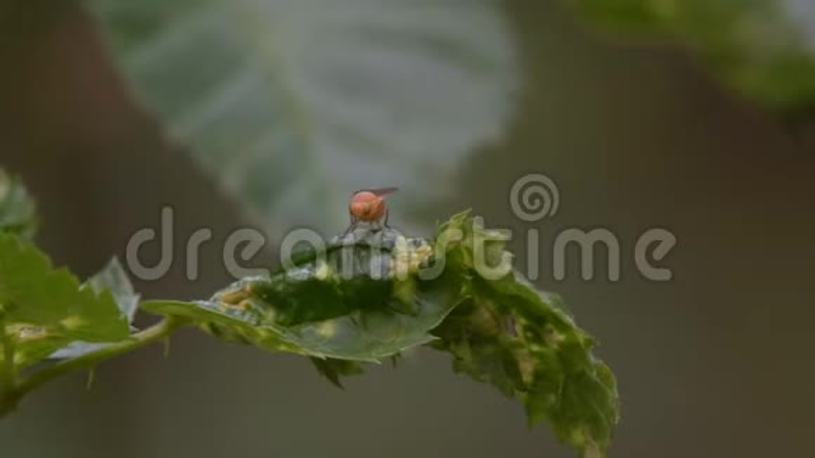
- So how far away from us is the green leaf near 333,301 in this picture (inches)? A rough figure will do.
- approx. 6 inches
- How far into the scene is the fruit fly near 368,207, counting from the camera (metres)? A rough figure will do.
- approx. 0.15 metres
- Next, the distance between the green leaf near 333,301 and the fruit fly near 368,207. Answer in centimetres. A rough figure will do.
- approx. 1 centimetre
